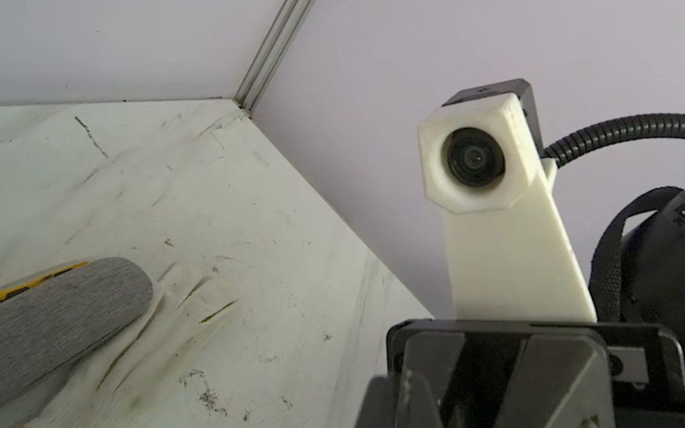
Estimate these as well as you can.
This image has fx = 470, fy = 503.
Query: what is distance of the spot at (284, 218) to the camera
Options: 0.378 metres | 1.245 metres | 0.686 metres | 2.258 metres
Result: 0.686 metres
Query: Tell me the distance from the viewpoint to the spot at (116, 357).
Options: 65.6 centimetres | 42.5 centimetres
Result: 42.5 centimetres
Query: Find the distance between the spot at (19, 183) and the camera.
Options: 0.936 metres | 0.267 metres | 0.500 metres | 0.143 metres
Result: 0.500 metres
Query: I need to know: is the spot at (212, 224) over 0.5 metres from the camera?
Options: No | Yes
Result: Yes
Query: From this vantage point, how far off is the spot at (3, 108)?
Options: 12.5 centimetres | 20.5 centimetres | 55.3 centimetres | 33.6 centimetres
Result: 55.3 centimetres
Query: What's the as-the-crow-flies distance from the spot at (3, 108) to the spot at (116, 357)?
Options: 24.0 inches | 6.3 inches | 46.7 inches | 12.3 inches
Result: 12.3 inches
